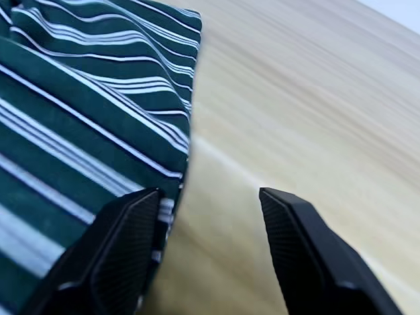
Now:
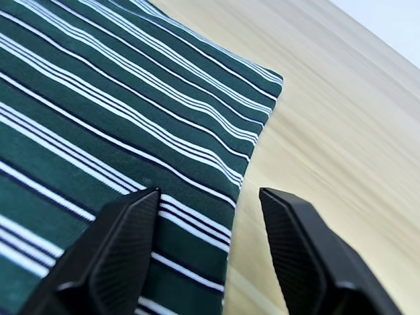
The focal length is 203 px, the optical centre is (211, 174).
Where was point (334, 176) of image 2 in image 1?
[337, 119]
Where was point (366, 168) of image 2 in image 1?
[370, 115]
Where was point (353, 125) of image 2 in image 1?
[357, 83]
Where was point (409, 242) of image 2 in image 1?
[412, 171]
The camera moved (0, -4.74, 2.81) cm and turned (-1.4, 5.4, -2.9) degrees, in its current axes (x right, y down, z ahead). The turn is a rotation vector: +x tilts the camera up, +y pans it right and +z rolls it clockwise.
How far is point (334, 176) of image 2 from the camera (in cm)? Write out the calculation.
Same point in image 1: (337, 119)
Lens distortion: small
With the camera's turn undone = (337, 119) rotated by (1.4, -5.4, 2.9) degrees = (315, 122)
Parallax in y = 122 - 176 = -54 px
Pixels from centre = 122 - 174 = -52 px
Depth = (focal length * move down - pixels from centre * move ahead) / parallax = (203 * (-4.74) - (-52) * 2.81) / (-54) = (-962.22 - (-146.12)) / (-54) = -816.1 / (-54) = 15.1 cm
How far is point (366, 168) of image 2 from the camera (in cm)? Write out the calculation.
Same point in image 1: (370, 115)
Lens distortion: small
With the camera's turn undone = (370, 115) rotated by (1.4, -5.4, 2.9) degrees = (345, 121)
Parallax in y = 121 - 168 = -47 px
Pixels from centre = 121 - 174 = -53 px
Depth = (focal length * move down - pixels from centre * move ahead) / parallax = (203 * (-4.74) - (-53) * 2.81) / (-47) = (-962.22 - (-148.93)) / (-47) = -813.29 / (-47) = 17.3 cm
